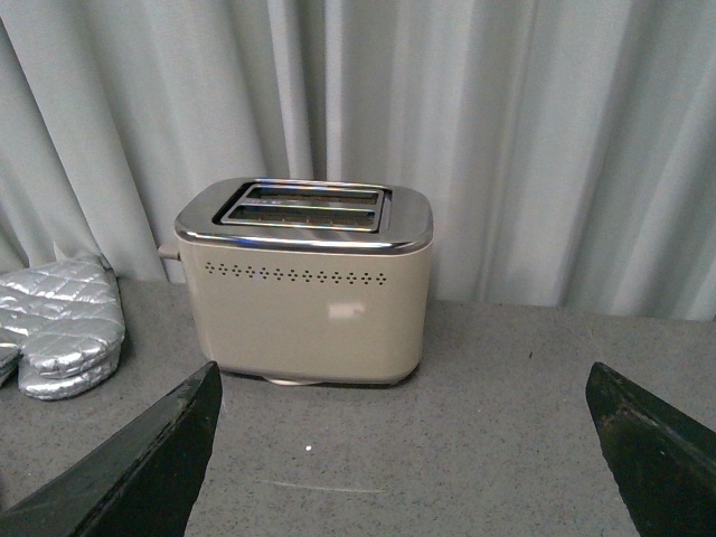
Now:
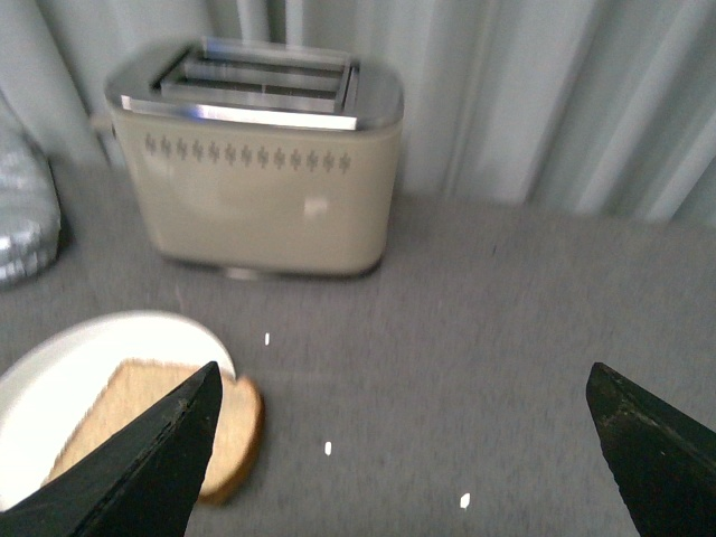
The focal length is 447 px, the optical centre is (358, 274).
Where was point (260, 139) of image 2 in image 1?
[305, 261]
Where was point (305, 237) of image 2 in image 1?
[346, 348]
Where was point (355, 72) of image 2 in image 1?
[387, 200]
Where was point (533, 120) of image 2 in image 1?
[556, 230]
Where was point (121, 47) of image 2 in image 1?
[187, 185]
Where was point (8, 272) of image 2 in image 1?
[75, 383]
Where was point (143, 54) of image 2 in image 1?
[207, 192]
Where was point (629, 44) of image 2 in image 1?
[638, 160]
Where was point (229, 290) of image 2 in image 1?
[273, 399]
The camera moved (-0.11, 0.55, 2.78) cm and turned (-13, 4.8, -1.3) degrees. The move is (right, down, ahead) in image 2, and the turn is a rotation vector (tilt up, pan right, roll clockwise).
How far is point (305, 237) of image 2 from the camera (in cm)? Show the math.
In image 1: (346, 348)
Lens distortion: small
With the camera's turn undone = (346, 348) rotated by (13, -4.8, 1.3) degrees = (308, 245)
Shift in y = 245 − 237 = 8 px, too small to triangulate
Depth by eye ≈ 41.8 cm
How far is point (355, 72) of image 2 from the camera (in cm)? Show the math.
In image 1: (387, 200)
Lens distortion: small
With the camera's turn undone = (387, 200) rotated by (13, -4.8, 1.3) degrees = (353, 90)
Shift in y = 90 − 72 = 18 px
Pixels from centre = 90 − 274 = -184 px
Depth = (focal length × move down − pixels from centre × move ahead) / shift = (447 × 0.55 − (-184) × 2.78) / 18 = (245.85 − (-511.52)) / 18 = 757.37 / 18 = 42.1 cm
